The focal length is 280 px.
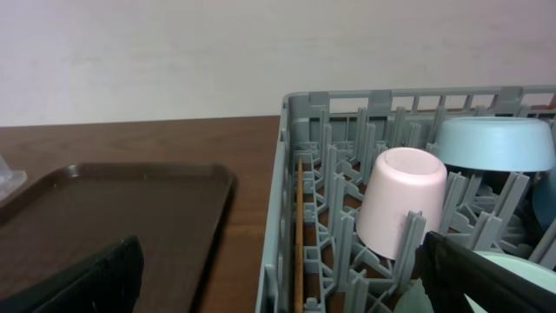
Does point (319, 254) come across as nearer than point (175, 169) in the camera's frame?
Yes

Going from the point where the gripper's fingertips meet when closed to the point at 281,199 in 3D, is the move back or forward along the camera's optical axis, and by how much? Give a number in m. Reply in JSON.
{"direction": "forward", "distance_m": 0.131}

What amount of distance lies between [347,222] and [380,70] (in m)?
0.44

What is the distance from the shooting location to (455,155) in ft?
1.00

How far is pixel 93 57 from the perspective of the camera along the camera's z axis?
1.862ft

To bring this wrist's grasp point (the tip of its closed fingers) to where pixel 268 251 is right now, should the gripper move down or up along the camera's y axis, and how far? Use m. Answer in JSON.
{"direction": "down", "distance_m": 0.026}

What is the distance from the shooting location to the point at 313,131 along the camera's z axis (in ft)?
1.54

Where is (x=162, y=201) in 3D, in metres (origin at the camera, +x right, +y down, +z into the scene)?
(-0.152, 0.062, 0.380)

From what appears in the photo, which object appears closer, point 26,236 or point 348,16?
point 26,236

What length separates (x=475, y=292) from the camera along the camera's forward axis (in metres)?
0.07

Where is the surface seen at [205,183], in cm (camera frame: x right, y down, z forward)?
(-10.1, 4.1, 40.8)

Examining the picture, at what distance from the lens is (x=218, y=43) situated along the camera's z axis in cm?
54.5

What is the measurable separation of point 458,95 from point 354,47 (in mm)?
207

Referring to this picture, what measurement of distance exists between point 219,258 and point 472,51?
58.8cm

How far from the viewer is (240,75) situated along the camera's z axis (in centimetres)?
57.5

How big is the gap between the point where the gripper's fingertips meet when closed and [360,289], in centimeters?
9.9

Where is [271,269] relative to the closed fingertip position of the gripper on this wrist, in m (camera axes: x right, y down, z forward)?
(-0.002, 0.033, 0.074)

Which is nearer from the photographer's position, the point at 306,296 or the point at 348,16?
the point at 306,296

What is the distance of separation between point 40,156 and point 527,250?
72.0cm

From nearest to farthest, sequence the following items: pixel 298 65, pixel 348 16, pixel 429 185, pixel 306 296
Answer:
pixel 429 185
pixel 306 296
pixel 348 16
pixel 298 65

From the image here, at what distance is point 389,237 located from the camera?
0.815 ft

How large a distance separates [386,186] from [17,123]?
2.670 feet

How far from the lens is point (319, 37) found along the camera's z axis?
1.753ft

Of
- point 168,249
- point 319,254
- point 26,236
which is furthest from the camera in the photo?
point 26,236

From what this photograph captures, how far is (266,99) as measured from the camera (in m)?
0.60

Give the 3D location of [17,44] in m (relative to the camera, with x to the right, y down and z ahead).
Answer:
(-0.516, -0.221, 0.561)

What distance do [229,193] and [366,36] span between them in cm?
38.9
